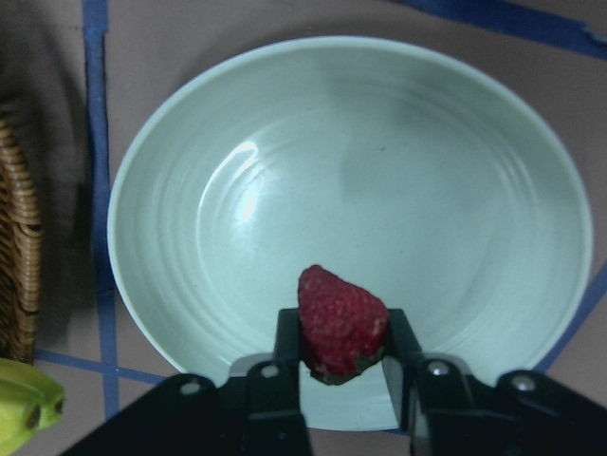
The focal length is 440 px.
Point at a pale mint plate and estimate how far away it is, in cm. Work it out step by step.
Pixel: (372, 159)
Endpoints: (109, 213), (588, 208)
Size in pixels = sqrt((588 - 109)**2 + (213 - 208)**2) = 479 px
Physical size ~ 17.9 cm
Depth = focal length * physical size / size in pixels = 440 * 17.9 / 479 = 16.4 cm
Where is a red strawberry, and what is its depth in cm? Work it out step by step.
Pixel: (344, 318)
Endpoints: (342, 280), (342, 382)
Size in pixels = 382 - 280 = 102 px
Physical size ~ 3.0 cm
Depth = focal length * physical size / size in pixels = 440 * 3.0 / 102 = 12.9 cm
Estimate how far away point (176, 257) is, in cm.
20.2
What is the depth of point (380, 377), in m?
0.235
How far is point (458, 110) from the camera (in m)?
0.155
